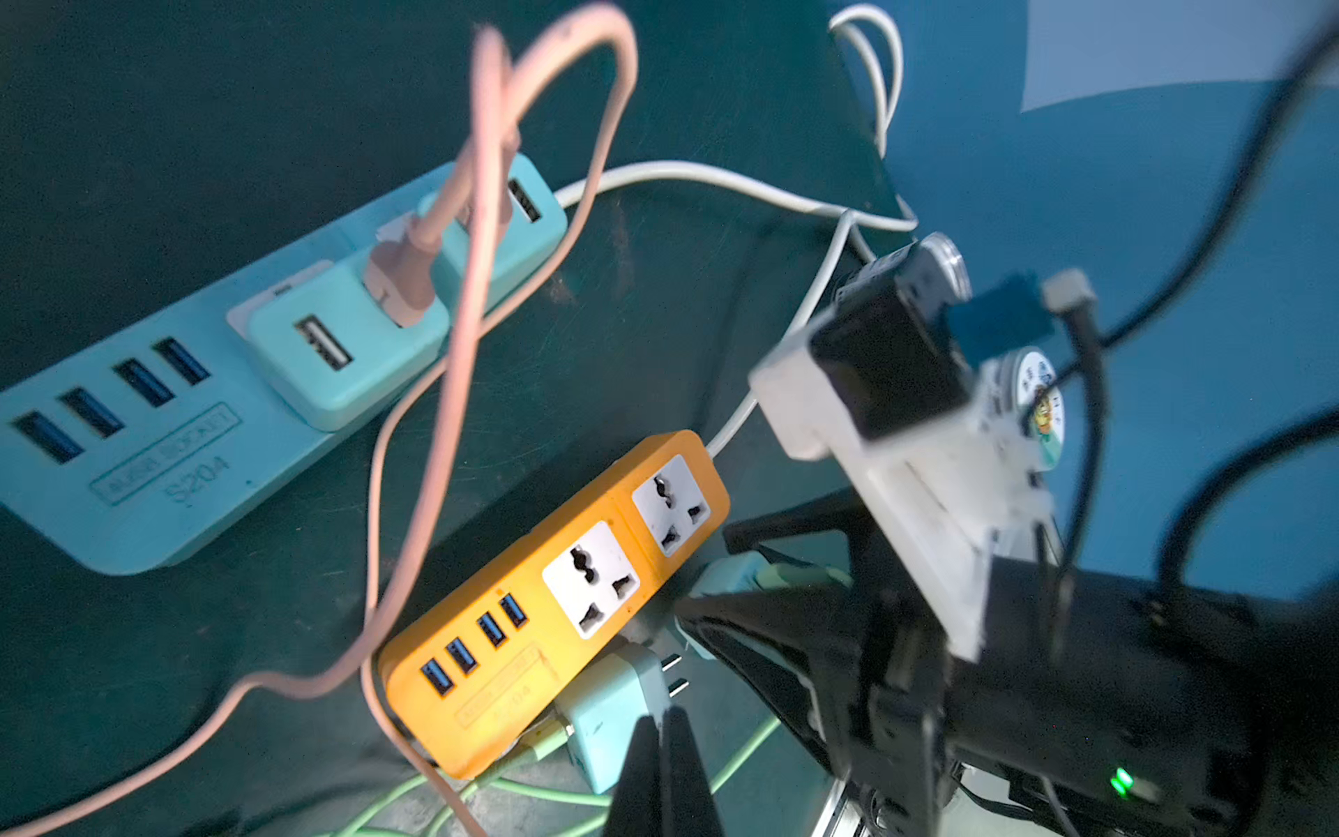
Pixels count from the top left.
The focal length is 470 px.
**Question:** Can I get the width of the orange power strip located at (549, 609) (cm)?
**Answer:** Somewhere near 5.4 centimetres.

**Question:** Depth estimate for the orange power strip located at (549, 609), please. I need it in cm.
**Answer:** Its depth is about 17.9 centimetres.

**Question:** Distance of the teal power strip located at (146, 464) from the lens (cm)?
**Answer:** The teal power strip located at (146, 464) sits about 12.3 centimetres away.

